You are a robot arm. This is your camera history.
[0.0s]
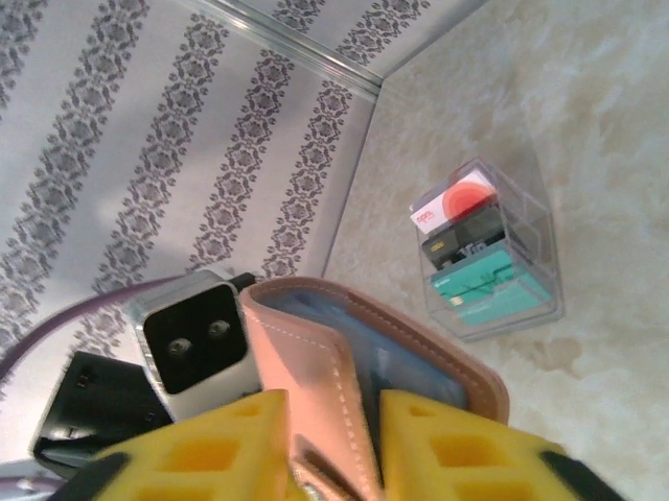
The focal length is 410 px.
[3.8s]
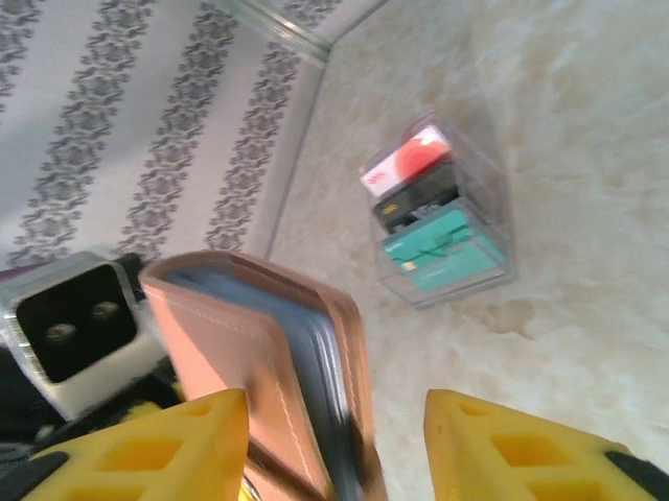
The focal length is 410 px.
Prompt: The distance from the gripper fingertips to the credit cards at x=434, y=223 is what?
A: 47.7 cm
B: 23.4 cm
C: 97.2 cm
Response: B

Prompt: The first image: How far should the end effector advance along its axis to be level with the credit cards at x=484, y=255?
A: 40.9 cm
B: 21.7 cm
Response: B

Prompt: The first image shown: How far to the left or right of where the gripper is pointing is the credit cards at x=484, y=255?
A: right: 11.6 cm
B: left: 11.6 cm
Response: A

